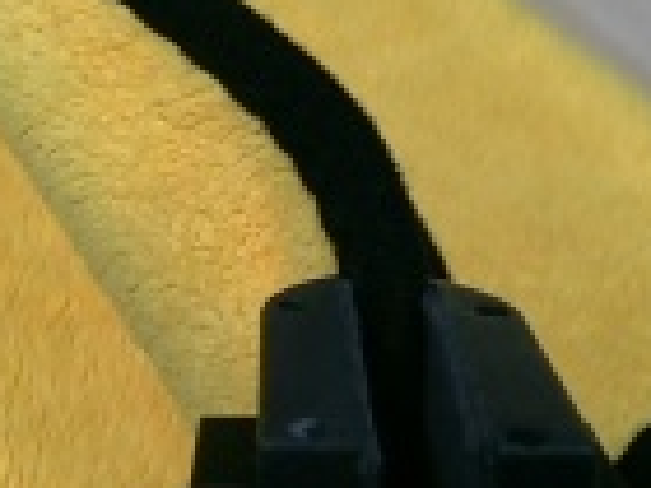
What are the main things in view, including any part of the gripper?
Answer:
Yellow fuzzy fabric, a black strip, dark gripper jaws
From the camera's point of view, is point (x=258, y=132) more than 8.4 cm away? Return JSON.
Answer:
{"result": true}
Which is closer to the camera if you compare point (x=555, y=425) and the cloth at (x=597, y=197)? Return JSON.
Answer:
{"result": "point (x=555, y=425)"}
From the camera, how far is point (x=592, y=6), in centimetres? Return JSON.
Answer:
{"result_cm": 22.8}
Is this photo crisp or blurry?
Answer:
Rather blurry
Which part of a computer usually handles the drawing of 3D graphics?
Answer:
The graphics card (GPU)
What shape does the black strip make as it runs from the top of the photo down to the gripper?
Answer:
It is a long band that curves down and to the right.
